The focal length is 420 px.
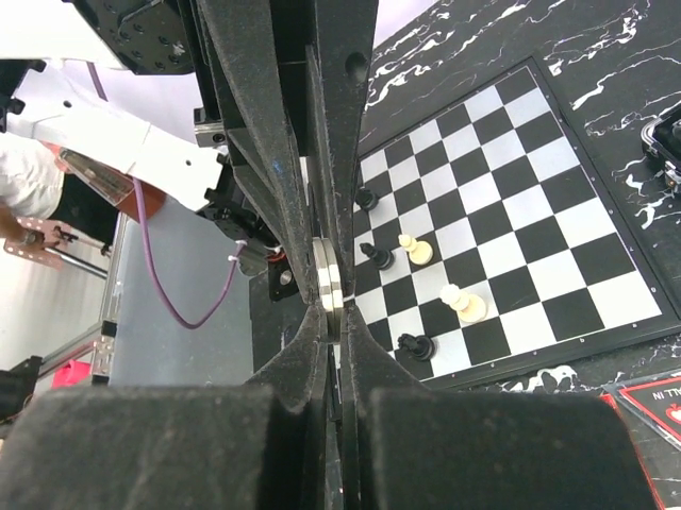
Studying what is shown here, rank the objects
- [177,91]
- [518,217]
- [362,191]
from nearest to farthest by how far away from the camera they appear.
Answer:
[518,217]
[362,191]
[177,91]

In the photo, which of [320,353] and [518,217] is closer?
[320,353]

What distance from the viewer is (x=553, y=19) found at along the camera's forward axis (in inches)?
18.23

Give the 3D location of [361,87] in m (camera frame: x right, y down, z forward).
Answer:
(0.007, -0.058, 0.142)

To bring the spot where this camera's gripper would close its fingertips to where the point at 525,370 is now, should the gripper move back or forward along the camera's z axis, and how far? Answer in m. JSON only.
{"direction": "forward", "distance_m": 0.185}

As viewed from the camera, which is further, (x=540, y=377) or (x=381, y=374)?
(x=540, y=377)

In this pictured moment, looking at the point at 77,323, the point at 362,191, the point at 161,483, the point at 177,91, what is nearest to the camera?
the point at 161,483

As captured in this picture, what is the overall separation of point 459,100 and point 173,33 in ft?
1.13

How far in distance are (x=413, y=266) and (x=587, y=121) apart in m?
0.22

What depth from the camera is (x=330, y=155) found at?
14.2 cm

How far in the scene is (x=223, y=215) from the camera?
490 mm

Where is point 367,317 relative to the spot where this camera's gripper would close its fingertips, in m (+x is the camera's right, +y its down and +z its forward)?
(0.030, 0.041, 0.292)

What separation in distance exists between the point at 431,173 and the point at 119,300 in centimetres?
70.3

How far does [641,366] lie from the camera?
0.991 feet

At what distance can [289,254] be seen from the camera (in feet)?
0.52

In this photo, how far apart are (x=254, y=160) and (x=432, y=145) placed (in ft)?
1.16

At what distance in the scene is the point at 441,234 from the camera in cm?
42.3

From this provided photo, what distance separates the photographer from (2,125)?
14.83 inches

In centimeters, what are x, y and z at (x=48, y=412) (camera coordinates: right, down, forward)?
(-2.3, 1.2, 3.3)

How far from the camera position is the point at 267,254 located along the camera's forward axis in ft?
1.97

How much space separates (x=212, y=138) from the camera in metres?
0.19

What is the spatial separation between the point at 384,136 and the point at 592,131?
23.7cm

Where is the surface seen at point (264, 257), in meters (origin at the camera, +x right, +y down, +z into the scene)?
(-0.113, -0.002, 0.615)

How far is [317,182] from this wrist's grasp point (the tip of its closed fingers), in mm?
49

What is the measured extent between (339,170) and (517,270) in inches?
10.63

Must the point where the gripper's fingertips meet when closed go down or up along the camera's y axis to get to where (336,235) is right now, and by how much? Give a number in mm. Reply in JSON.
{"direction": "up", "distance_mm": 28}
